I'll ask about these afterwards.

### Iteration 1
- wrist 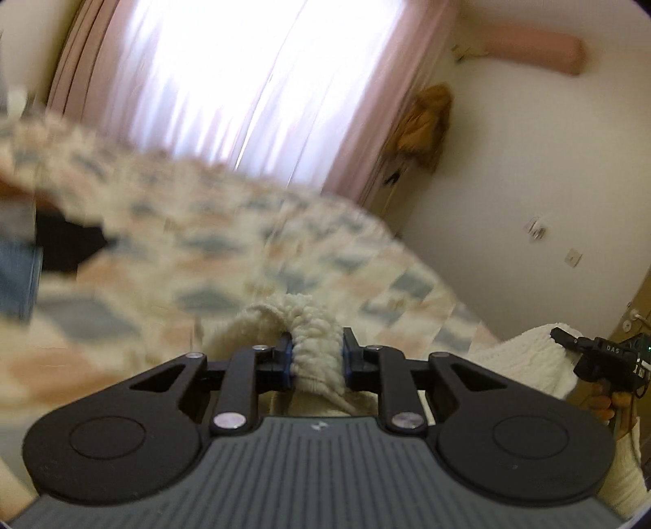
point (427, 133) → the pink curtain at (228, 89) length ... 1.42 m

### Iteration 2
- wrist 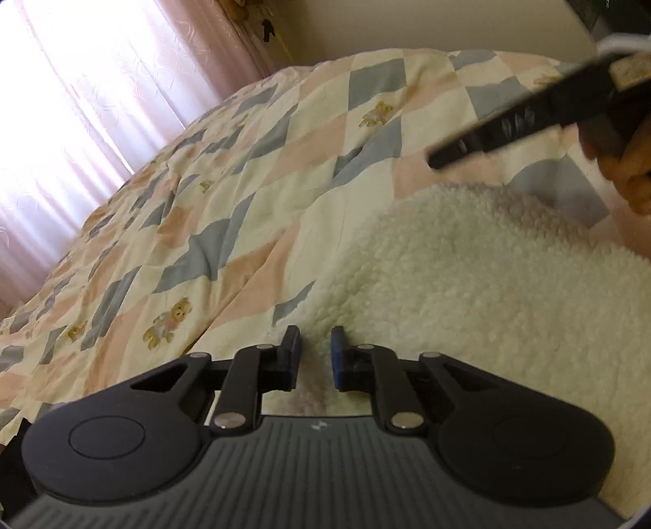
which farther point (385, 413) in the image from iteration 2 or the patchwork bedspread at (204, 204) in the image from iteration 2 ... The patchwork bedspread at (204, 204) in the image from iteration 2
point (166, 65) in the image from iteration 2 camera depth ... 1.33 m
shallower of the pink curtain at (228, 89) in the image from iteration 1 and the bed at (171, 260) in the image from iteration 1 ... The bed
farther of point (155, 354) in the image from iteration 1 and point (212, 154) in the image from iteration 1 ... Point (212, 154) in the image from iteration 1
